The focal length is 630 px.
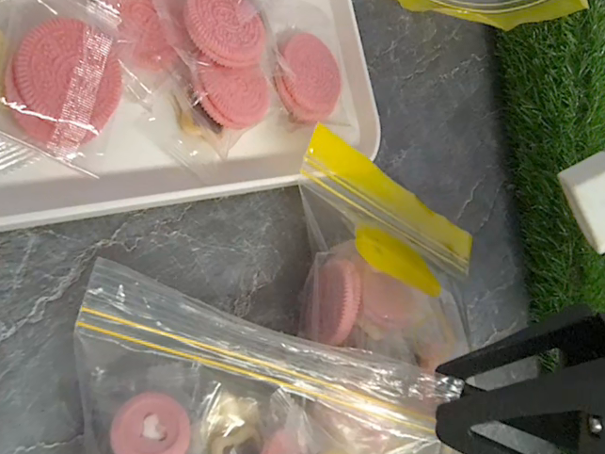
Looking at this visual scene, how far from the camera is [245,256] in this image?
1.067 ft

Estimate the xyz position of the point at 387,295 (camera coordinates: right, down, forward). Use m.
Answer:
(0.042, 0.033, 0.320)

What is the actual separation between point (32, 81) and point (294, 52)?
15.3 centimetres

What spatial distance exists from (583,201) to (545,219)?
269 millimetres

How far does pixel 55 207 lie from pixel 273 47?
145mm

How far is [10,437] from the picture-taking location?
0.774 feet

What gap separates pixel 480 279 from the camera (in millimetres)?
461

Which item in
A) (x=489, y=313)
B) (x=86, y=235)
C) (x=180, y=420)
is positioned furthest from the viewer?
(x=489, y=313)

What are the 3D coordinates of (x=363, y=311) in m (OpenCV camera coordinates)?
(0.030, 0.039, 0.312)

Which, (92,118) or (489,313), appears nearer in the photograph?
(92,118)

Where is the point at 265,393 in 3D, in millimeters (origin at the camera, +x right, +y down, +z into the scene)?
(-16, 67, 268)

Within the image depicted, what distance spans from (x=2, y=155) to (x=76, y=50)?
50 millimetres

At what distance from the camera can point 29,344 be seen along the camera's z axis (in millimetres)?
247

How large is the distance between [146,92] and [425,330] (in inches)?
7.19

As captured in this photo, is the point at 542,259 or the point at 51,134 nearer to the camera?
the point at 51,134

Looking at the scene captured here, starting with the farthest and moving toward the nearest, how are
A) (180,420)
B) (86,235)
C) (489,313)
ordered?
(489,313) → (86,235) → (180,420)

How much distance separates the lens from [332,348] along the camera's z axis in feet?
0.930

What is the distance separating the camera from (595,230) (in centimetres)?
22.7

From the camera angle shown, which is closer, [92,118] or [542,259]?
[92,118]

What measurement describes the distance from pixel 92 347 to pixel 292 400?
8.6cm

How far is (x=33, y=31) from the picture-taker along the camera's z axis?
0.828ft

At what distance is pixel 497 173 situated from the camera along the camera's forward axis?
0.501 m

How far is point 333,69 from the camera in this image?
0.372 metres
